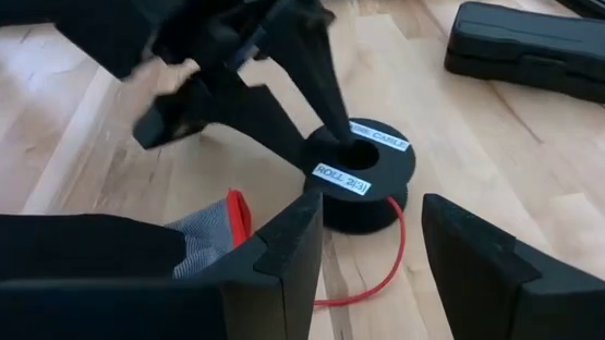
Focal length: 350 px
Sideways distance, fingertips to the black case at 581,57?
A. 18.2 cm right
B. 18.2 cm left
A.
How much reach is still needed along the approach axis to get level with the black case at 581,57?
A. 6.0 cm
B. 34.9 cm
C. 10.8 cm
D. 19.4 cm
D.
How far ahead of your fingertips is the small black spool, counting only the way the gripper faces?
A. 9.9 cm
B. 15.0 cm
A.
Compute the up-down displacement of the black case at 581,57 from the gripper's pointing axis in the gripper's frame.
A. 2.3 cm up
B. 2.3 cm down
A.
